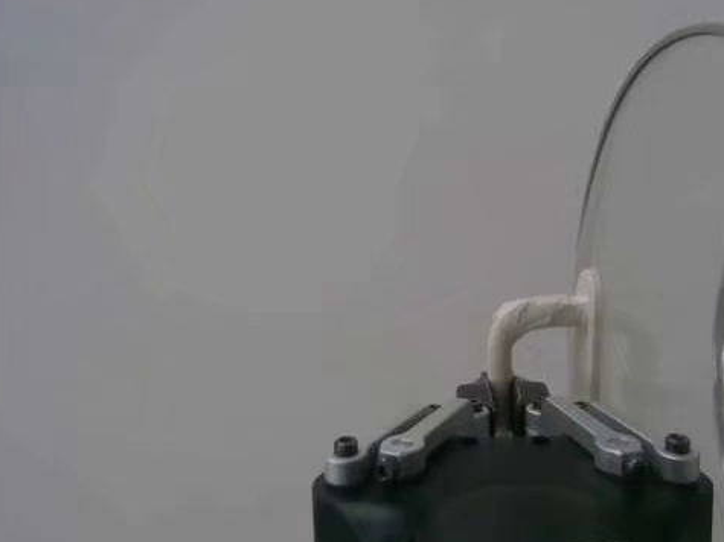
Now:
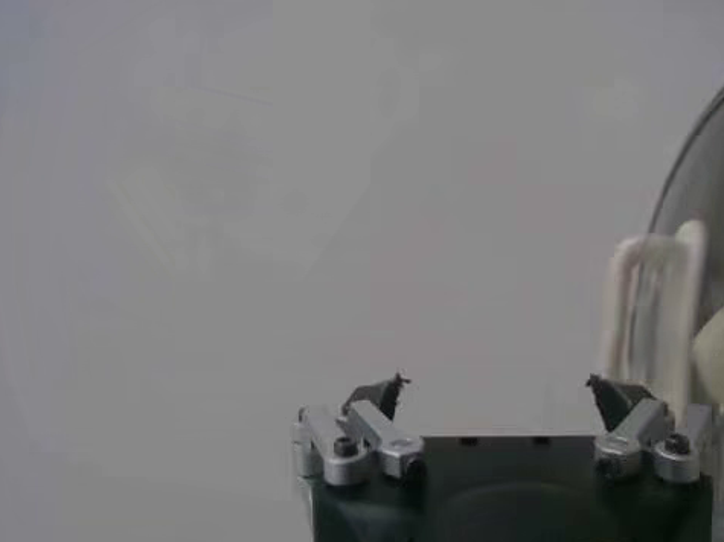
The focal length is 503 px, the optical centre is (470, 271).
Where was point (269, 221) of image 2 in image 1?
[321, 209]
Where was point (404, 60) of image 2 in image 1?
[455, 39]
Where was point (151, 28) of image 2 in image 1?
[203, 19]
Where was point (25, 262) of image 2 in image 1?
[90, 255]
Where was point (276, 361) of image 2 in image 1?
[332, 352]
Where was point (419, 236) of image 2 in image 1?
[475, 222]
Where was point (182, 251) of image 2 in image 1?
[237, 242]
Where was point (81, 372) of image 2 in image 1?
[144, 362]
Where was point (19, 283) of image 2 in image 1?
[85, 276]
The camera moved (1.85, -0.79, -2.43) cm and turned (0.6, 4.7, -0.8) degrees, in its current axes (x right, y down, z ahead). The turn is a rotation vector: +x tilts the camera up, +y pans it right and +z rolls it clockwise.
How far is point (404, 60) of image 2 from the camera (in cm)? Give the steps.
In image 1: (455, 39)
Lens distortion: small
With the camera's turn undone = (455, 39) rotated by (-0.6, -4.7, 0.8) degrees = (417, 44)
Parallax in y = 44 - 60 = -16 px
Pixels from centre = 44 - 271 = -227 px
Depth = (focal length * move down - pixels from centre * move ahead) / parallax = (503 * (-0.79) - (-227) * (-2.43)) / (-16) = (-397.37 - 551.61) / (-16) = -948.98 / (-16) = 59.3 cm
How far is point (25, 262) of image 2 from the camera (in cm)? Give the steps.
In image 1: (90, 255)
Lens distortion: small
With the camera's turn undone = (90, 255) rotated by (-0.6, -4.7, 0.8) degrees = (21, 253)
Parallax in y = 253 - 262 = -9 px, too small to triangulate
Depth by eye ≈ 54.0 cm
